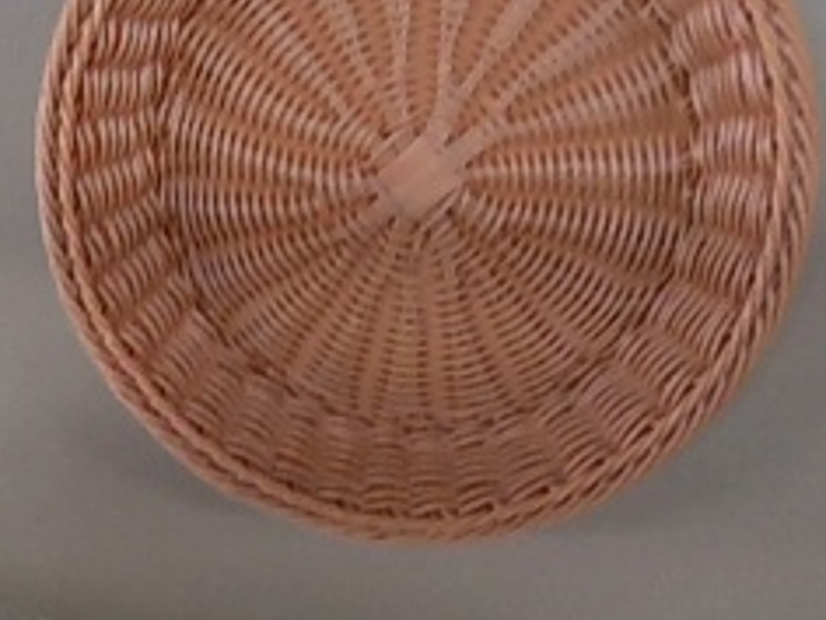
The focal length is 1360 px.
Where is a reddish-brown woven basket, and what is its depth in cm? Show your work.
Pixel: (428, 92)
Edge pixels: (40, 148), (813, 148)
Span in pixels = 813 - 40 = 773 px
Physical span: about 29.1 cm
Distance = focal length * physical span / span in pixels = 1360 * 29.1 / 773 = 51.2 cm
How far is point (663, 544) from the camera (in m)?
0.606
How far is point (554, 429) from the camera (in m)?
0.571
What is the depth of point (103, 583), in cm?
65.5
